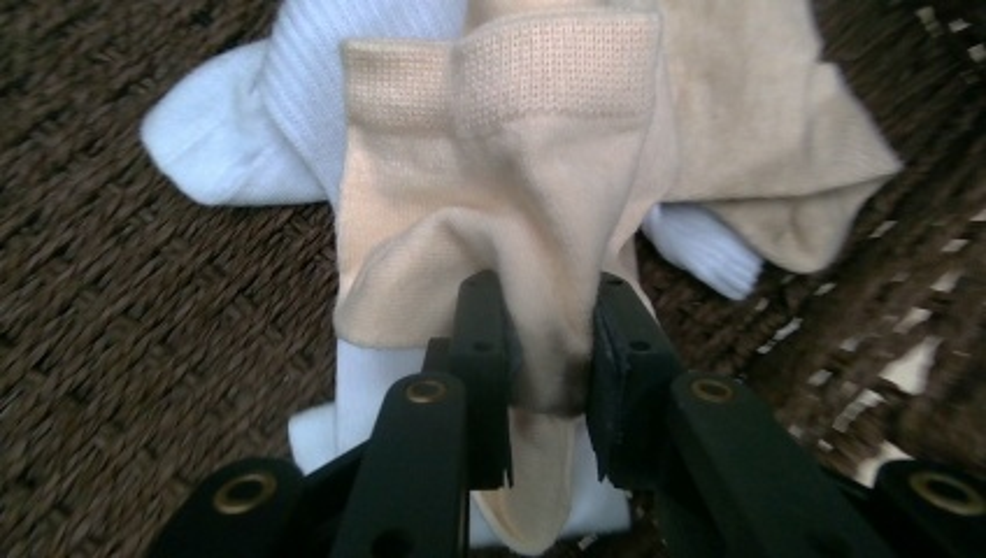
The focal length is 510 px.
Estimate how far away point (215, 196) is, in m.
0.14
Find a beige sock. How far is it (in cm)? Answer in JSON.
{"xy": [501, 119], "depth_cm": 8.5}
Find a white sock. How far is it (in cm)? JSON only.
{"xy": [696, 240], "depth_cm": 16.1}
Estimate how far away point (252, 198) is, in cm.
13.8
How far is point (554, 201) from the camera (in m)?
0.09
